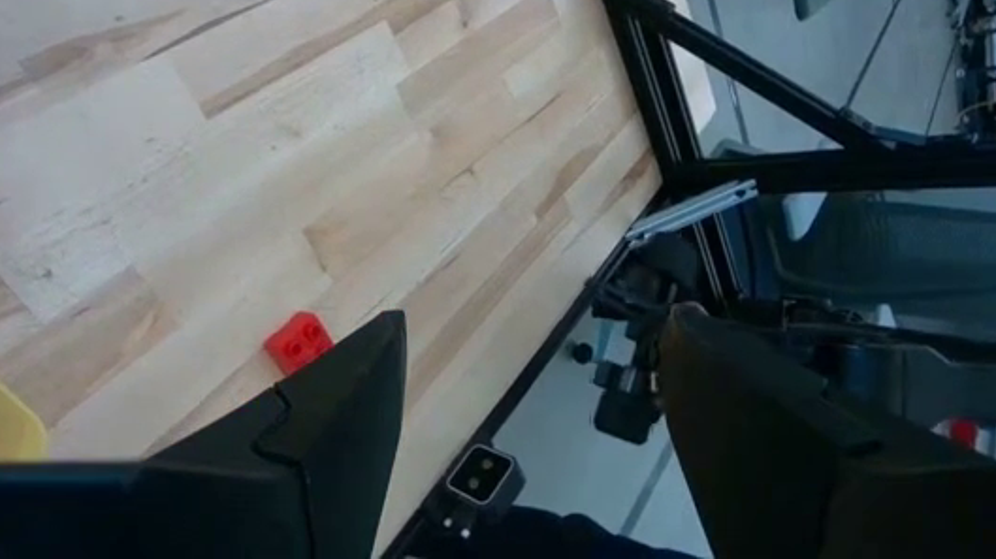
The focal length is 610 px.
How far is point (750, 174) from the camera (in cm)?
66.0
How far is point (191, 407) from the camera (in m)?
0.347
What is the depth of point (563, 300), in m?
0.594
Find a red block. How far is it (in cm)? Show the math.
Location: (296, 343)
Opposite edges: (276, 360), (321, 324)
Apparent size = √((321 - 276)² + (360 - 324)²) = 58 px
Actual size ≈ 3.5 cm
Depth = focal length · actual size / apparent size = 610 · 3.5 / 58 = 36.8 cm
